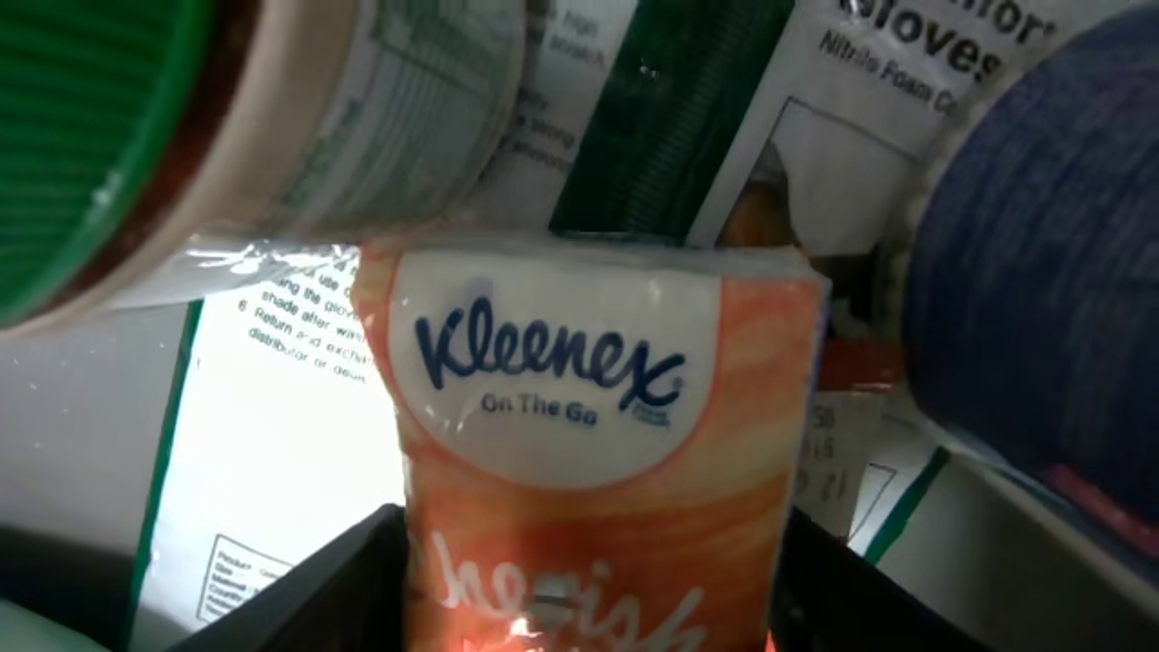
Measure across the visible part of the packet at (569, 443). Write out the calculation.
Real size ≈ 4.7 cm
Edge pixels: (401, 443), (799, 443)
Size in the image = 799 - 401 = 398 px
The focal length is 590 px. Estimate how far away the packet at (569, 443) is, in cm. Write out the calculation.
Distance from the camera = focal length · real size / size in the image = 590 · 4.7 / 398 = 7.0 cm
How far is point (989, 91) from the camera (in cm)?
8.2
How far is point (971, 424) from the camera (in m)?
0.078
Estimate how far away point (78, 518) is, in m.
0.122
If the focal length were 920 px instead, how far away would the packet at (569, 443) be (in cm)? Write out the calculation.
Distance from the camera = focal length · real size / size in the image = 920 · 4.7 / 398 = 10.9 cm
